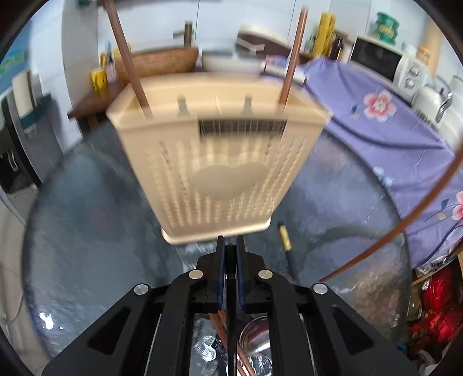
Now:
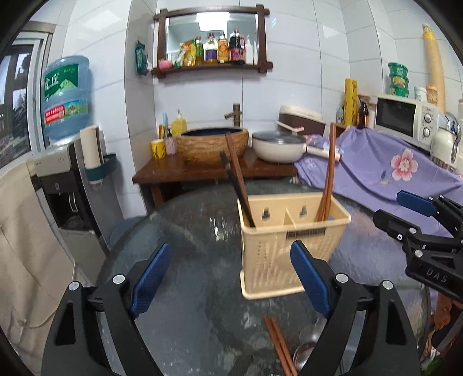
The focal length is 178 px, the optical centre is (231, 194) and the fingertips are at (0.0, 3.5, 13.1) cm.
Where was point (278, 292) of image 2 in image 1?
[216, 234]
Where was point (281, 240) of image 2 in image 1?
[190, 140]
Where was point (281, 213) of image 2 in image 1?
[208, 106]
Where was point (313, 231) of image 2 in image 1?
[258, 125]
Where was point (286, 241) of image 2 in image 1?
[203, 144]
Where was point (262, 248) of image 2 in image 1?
[157, 158]
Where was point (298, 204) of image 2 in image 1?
[238, 94]
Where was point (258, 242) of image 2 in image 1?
[145, 144]
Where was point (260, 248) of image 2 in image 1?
[152, 157]
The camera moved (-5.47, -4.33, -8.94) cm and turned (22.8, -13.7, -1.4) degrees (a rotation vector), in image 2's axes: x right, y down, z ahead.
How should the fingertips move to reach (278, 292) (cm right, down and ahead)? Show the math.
In image 1: (216, 234)
Lens distortion: too large to triangulate
Depth ≈ 25.8 cm
Right of the camera ≈ 8.0 cm
Down from the camera ≈ 16.6 cm
Offset = (right, down, depth) - fingertips = (8.0, 16.6, 25.8) - (0.0, 3.5, 13.1) = (8.0, 13.1, 12.7) cm
Would closing now pinch that exact spot? no
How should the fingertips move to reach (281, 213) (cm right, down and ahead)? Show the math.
In image 1: (208, 106)
Lens distortion: too large to triangulate
Depth ≈ 25.3 cm
Right of the camera ≈ 7.4 cm
Down from the camera ≈ 2.8 cm
Offset = (right, down, depth) - fingertips = (7.4, 2.8, 25.3) - (0.0, 3.5, 13.1) = (7.4, -0.7, 12.2) cm
Would closing now pinch that exact spot? no
